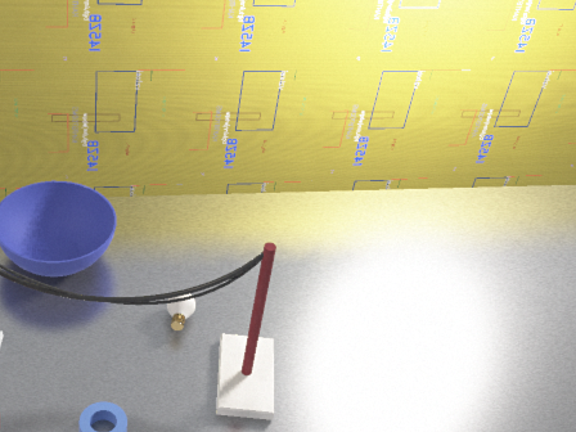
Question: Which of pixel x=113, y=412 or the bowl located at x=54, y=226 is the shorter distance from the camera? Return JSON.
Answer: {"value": "pixel x=113, y=412"}

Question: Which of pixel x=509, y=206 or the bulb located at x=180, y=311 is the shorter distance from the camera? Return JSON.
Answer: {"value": "bulb located at x=180, y=311"}

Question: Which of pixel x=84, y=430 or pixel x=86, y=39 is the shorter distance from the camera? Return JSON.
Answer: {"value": "pixel x=84, y=430"}

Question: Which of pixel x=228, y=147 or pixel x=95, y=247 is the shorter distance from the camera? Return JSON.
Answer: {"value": "pixel x=95, y=247"}

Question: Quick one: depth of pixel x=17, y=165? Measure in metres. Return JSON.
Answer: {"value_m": 1.52}

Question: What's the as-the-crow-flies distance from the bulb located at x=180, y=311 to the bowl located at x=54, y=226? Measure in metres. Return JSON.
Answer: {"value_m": 0.25}

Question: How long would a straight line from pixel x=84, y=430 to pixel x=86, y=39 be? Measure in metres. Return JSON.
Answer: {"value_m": 0.63}

